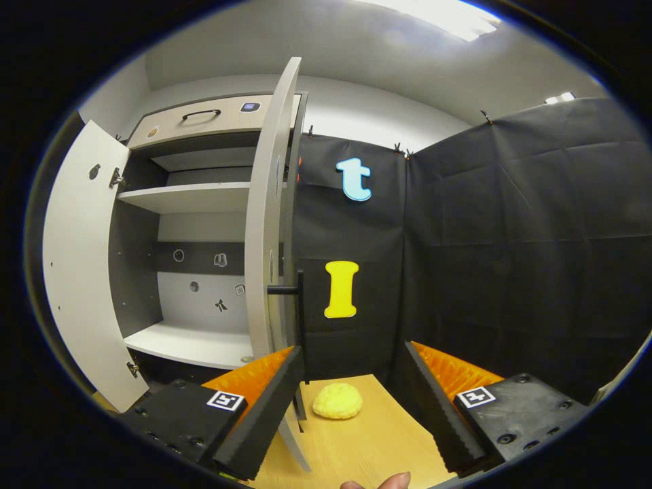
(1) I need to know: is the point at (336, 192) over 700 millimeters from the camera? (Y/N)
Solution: Y
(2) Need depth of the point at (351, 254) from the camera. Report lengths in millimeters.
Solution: Approximately 1053 millimeters.
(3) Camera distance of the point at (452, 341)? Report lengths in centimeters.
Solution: The point at (452, 341) sits about 73.5 centimeters away.
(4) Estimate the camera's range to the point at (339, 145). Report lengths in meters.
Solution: About 1.139 meters from the camera.
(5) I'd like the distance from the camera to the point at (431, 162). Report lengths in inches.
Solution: It's about 38.8 inches away.
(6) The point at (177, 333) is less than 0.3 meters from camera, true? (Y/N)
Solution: N
